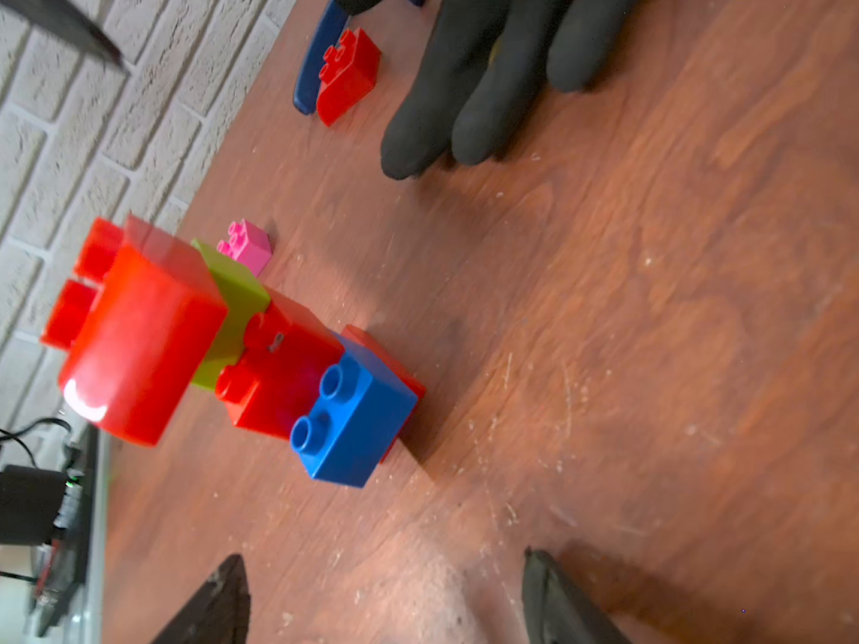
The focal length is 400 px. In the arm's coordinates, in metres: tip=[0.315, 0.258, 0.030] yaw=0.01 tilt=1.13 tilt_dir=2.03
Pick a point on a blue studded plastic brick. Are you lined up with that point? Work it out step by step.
Blue studded plastic brick: pixel (351, 425)
Where the gripper would land, going straight down: (446, 578)
Gap right in the image ≈ -0.006 m
Gap up in the image ≈ 0.034 m
Image right, in the arm's axes = (cos(yaw), sin(yaw)) = (cos(0.01), sin(0.01)) = (1.000, 0.010)
Image up, in the arm's axes = (-sin(yaw), cos(yaw)) = (-0.010, 1.000)
Move = gap right × image right + gap up × image up = -0.006 × (1.000, 0.010) + 0.034 × (-0.010, 1.000) = (-0.006, 0.034) m
New position = tip + move = (0.315, 0.258) + (-0.006, 0.034) = (0.309, 0.292) m
Length of the move = √((-0.006)² + 0.034²) = 0.035 m
Lined up (within 0.02 m)? 0.035 ≥ 0.02, so no
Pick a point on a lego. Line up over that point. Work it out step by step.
Lego: pixel (347, 75)
Where the gripper would land, going straight down: (446, 578)
Gap right in the image ≈ -0.046 m
Gap up in the image ≈ 0.251 m
Image right, in the arm's axes = (cos(yaw), sin(yaw)) = (cos(0.01), sin(0.01)) = (1.000, 0.010)
Image up, in the arm's axes = (-sin(yaw), cos(yaw)) = (-0.010, 1.000)
Move = gap right × image right + gap up × image up = -0.046 × (1.000, 0.010) + 0.251 × (-0.010, 1.000) = (-0.049, 0.251) m
New position = tip + move = (0.315, 0.258) + (-0.049, 0.251) = (0.266, 0.509) m
Length of the move = √((-0.049)² + 0.251²) = 0.256 m
Lined up already (within 0.02 m)? 0.256 ≥ 0.02, so no
